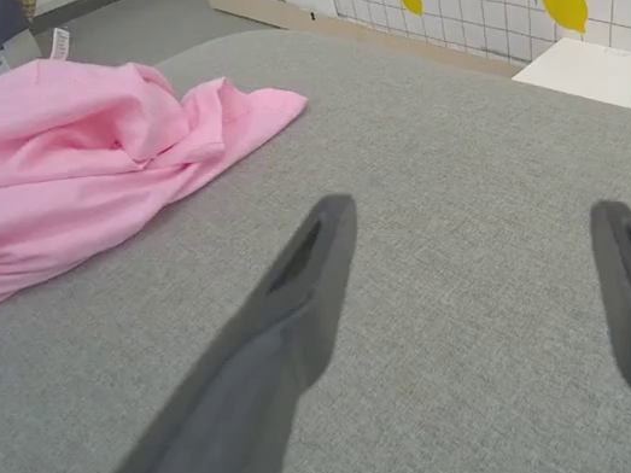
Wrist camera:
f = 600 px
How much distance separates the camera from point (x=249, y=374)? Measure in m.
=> ~0.077m
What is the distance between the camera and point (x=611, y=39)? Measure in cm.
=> ~81.3cm
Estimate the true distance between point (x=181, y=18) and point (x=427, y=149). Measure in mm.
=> ~1533mm
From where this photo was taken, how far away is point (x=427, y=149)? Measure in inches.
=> ~14.4in
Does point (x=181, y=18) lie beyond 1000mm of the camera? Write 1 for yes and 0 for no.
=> 1
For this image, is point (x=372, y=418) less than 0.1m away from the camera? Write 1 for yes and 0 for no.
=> 0
